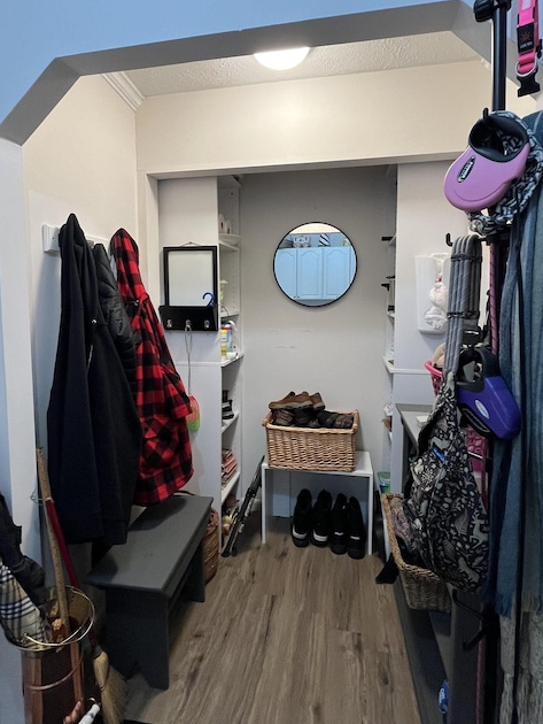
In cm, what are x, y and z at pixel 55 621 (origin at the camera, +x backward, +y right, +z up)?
(-126, -66, -78)

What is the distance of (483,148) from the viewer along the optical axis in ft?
2.10

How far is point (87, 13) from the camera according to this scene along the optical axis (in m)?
0.88

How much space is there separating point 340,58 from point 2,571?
2.17m

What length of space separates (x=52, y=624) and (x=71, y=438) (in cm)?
54

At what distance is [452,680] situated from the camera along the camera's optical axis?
1.13 metres

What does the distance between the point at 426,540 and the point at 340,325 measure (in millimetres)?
1811

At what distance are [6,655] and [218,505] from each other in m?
1.14

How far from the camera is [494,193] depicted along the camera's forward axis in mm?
619

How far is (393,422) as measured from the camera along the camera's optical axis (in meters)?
2.13

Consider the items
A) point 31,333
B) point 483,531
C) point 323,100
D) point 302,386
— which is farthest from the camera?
point 302,386

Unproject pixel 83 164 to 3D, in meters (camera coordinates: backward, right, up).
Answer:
(-1.54, -0.78, 0.82)

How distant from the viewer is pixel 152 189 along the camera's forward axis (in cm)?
204

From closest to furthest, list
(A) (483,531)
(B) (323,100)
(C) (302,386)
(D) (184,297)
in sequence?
1. (A) (483,531)
2. (B) (323,100)
3. (D) (184,297)
4. (C) (302,386)

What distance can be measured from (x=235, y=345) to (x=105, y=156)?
1288mm

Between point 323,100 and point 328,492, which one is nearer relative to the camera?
point 323,100

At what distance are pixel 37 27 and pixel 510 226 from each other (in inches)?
47.8

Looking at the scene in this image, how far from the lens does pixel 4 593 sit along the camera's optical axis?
42.1 inches

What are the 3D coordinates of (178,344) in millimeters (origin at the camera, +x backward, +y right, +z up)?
(-2201, -528, 115)

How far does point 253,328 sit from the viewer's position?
2570 mm

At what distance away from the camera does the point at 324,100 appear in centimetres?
176

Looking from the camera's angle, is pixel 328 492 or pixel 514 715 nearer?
pixel 514 715

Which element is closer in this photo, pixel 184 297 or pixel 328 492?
pixel 184 297
